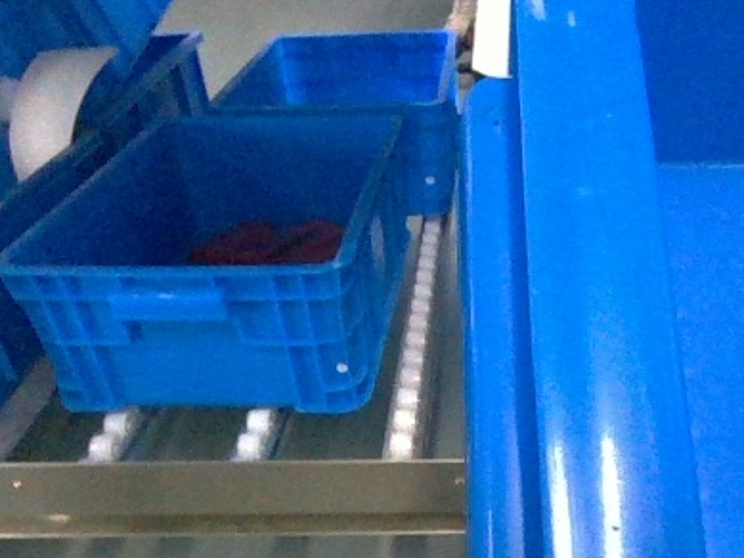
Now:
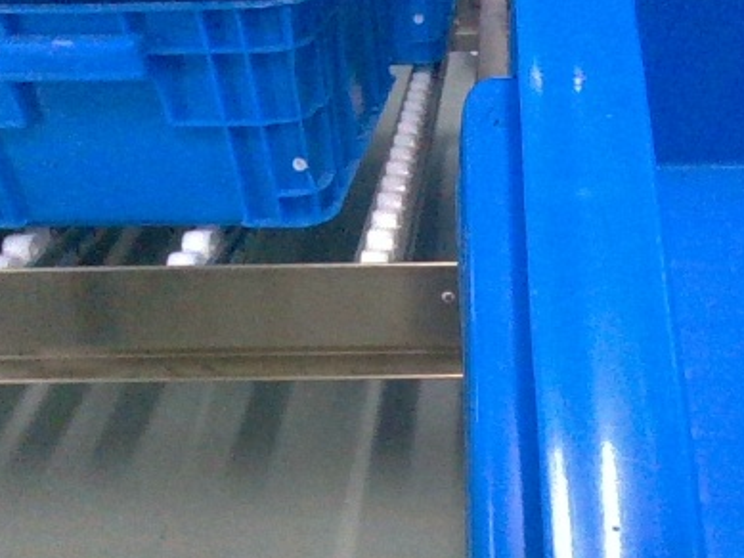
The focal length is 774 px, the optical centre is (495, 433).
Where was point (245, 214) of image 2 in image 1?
[298, 402]
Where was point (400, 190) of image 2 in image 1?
[419, 361]
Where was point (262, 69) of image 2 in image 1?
[317, 308]
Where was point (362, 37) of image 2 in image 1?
[386, 228]
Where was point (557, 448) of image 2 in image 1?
moved
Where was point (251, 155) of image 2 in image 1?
[305, 365]
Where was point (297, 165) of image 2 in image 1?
[340, 368]
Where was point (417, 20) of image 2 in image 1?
[429, 181]
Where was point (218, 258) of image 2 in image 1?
[275, 435]
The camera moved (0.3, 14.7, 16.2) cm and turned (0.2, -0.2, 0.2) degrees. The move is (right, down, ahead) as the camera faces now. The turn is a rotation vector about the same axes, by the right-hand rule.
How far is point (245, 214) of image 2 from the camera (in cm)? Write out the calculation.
Match in image 1: (298, 402)
Lens distortion: small
Corrected for the turn = (298, 402) rotated by (-0.2, 0.2, -0.2) degrees = (301, 405)
Parallax in y = 405 - 214 = 191 px
Pixels from centre = 405 - 433 = -28 px
Depth = (focal length * move down - pixels from centre * move ahead) / parallax = (774 * 14.7 - (-28) * 16.2) / 191 = (11377.8 - (-453.6)) / 191 = 11831.4 / 191 = 61.9 cm
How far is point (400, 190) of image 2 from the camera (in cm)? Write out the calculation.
Match in image 1: (419, 361)
Lens distortion: small
Corrected for the turn = (419, 361) rotated by (-0.2, 0.2, -0.2) degrees = (422, 364)
Parallax in y = 364 - 190 = 174 px
Pixels from centre = 364 - 433 = -69 px
Depth = (focal length * move down - pixels from centre * move ahead) / parallax = (774 * 14.7 - (-69) * 16.2) / 174 = (11377.8 - (-1117.8)) / 174 = 12495.6 / 174 = 71.8 cm
